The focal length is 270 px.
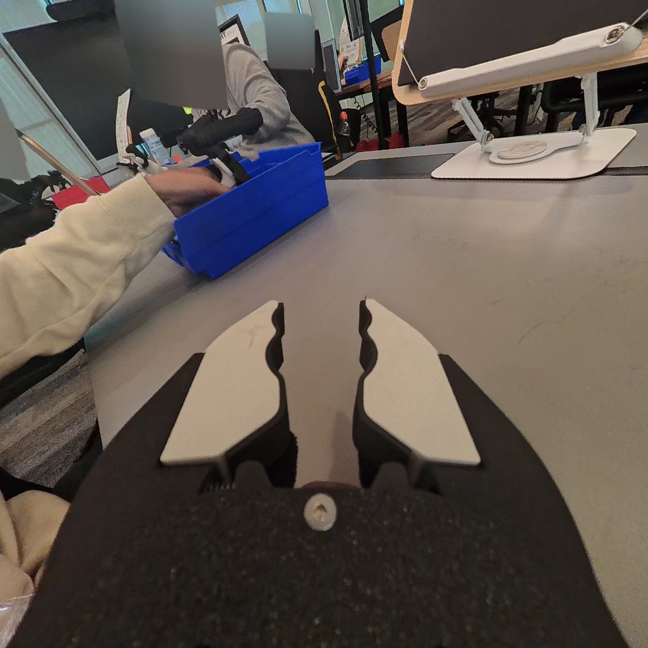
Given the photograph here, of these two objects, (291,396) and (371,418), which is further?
(291,396)

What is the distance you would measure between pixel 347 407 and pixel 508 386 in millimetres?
109

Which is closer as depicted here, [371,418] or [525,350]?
[371,418]

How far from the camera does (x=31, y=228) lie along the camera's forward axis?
151.7cm

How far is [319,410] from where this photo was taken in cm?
20.9

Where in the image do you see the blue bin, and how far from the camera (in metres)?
(259, 217), 0.437 metres

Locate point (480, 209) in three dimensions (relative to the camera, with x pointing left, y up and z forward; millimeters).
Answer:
(-203, 149, 352)

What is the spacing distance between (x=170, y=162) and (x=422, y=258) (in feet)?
6.707

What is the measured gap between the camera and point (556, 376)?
0.577ft

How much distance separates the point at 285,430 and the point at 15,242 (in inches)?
91.89

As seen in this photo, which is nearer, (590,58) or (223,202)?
(590,58)

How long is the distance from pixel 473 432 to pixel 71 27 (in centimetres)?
424.4

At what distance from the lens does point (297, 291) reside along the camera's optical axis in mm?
340

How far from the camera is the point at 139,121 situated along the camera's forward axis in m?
2.934

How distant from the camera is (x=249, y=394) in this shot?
0.253 ft

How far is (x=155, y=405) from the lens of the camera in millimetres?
73

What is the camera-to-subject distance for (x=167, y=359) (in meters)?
0.315

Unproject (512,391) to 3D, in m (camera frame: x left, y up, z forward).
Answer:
(-0.123, -0.044, 0.177)
